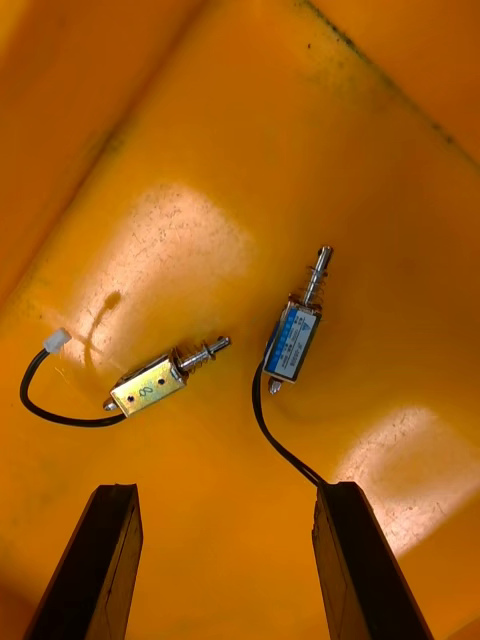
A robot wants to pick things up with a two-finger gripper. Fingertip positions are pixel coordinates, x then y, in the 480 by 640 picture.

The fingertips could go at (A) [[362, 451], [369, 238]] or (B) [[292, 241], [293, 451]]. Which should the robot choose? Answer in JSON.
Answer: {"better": "B", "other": "misses"}

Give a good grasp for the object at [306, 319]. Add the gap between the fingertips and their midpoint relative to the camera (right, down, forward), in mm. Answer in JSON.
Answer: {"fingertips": [[236, 337], [326, 361]], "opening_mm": 38, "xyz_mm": [21, 16, 159]}

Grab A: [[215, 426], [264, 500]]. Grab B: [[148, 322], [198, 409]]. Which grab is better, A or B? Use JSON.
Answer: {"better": "B", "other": "misses"}

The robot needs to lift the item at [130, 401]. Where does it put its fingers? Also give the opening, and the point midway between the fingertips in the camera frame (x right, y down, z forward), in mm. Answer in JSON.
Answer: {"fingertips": [[151, 329], [199, 399]], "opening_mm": 37, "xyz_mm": [-23, 23, 165]}

